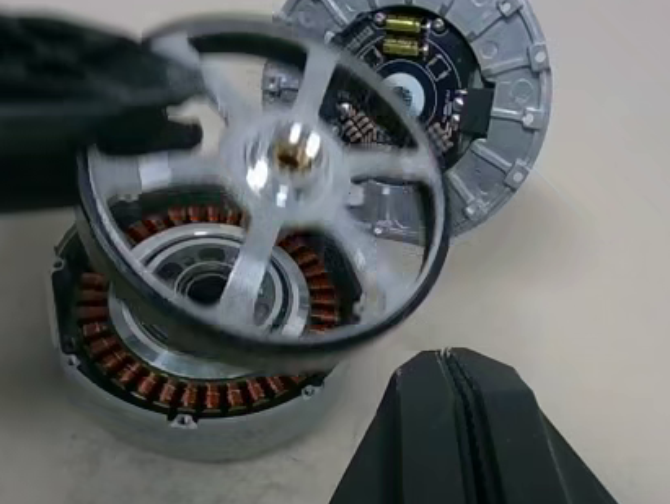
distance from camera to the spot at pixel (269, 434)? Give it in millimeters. 184 millimeters
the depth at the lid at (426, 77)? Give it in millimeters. 202 millimeters
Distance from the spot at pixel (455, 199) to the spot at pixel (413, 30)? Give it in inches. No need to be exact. 2 inches
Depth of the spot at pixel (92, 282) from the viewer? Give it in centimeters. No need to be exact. 19 centimeters
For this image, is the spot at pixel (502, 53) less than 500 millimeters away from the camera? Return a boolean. True
